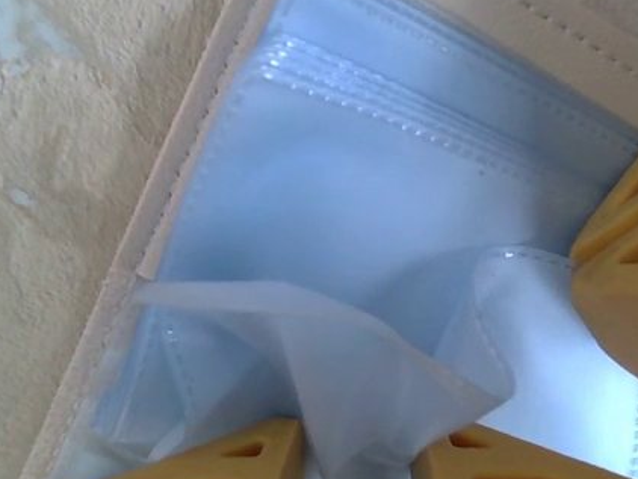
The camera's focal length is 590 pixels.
Please report the distance between the lens and the surface at x=236, y=68. Answer: 7.2 cm
Where along the depth axis is the surface at x=82, y=351, counting from the camera? Answer: 8.9 cm
depth of the surface at x=135, y=387 Answer: 8.6 cm
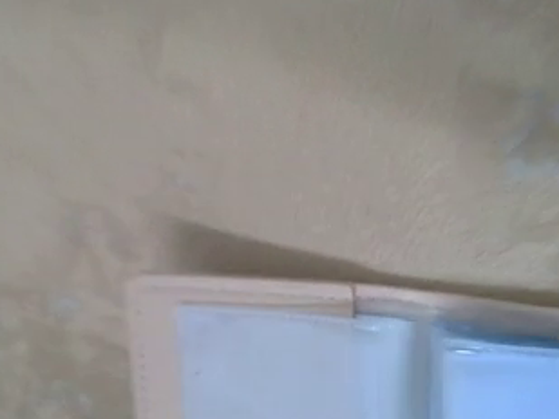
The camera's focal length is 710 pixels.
Please report the distance between the lens and the surface at x=471, y=11. Answer: 13.8 cm
Where along the depth axis is the surface at x=116, y=40, counting from the camera? Answer: 18.6 cm
depth of the surface at x=62, y=295 Answer: 21.9 cm
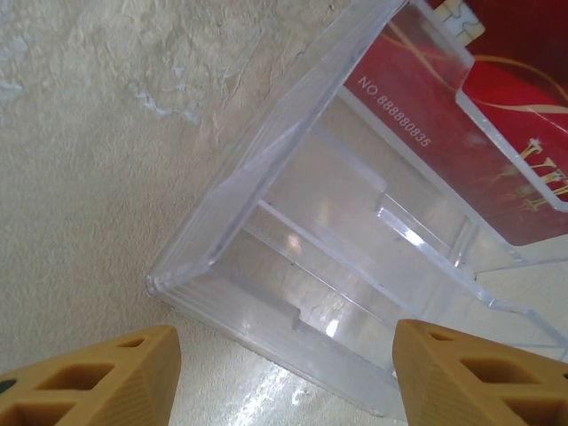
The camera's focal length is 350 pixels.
Please report the distance between the lens and the surface at x=393, y=382. Answer: 13.9 cm
Where along the depth axis is the surface at x=536, y=203, counting from the camera? Answer: 9.8 cm
depth of the surface at x=240, y=100 Answer: 11.4 cm
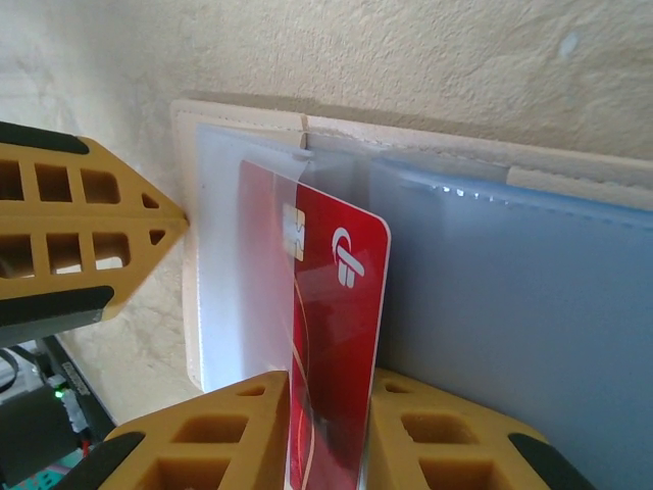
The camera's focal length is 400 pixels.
Please report the distance between the lens and the surface at x=456, y=32. Answer: 6.5 cm
Where along the depth axis is the surface at x=372, y=422, counting from the camera? Answer: 7.3 cm
depth of the surface at x=293, y=233 Answer: 9.2 cm
